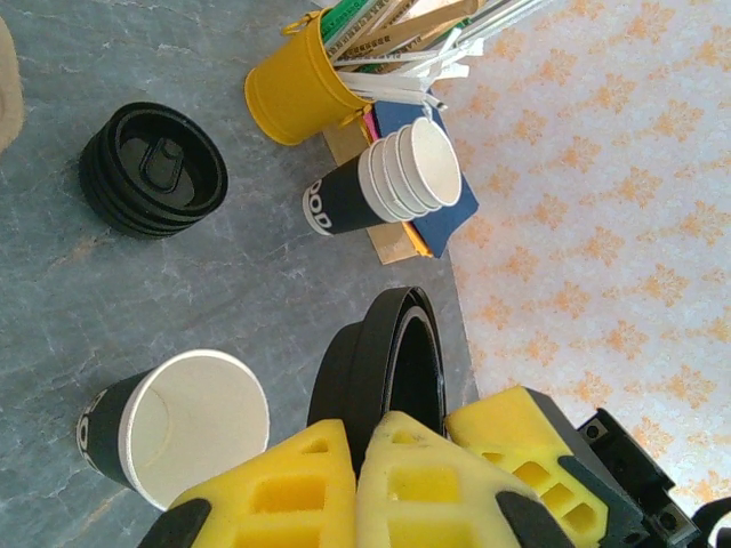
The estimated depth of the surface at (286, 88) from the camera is 442 millimetres.
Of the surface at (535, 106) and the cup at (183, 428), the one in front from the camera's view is the cup at (183, 428).
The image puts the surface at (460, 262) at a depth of 807 millimetres.
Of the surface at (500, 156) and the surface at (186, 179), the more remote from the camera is the surface at (500, 156).
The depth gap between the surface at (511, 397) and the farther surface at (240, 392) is 116 millimetres.
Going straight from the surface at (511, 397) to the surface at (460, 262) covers 654 millimetres.
